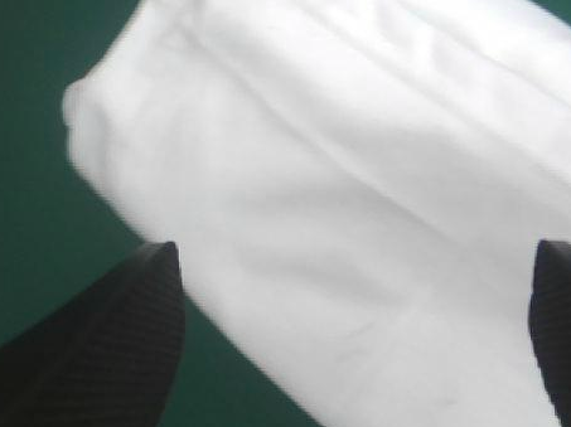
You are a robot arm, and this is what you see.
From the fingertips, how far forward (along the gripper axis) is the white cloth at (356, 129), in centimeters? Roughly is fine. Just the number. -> 14
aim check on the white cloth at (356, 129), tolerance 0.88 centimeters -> No.
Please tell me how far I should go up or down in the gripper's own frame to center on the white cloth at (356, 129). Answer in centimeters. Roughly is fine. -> 2 down
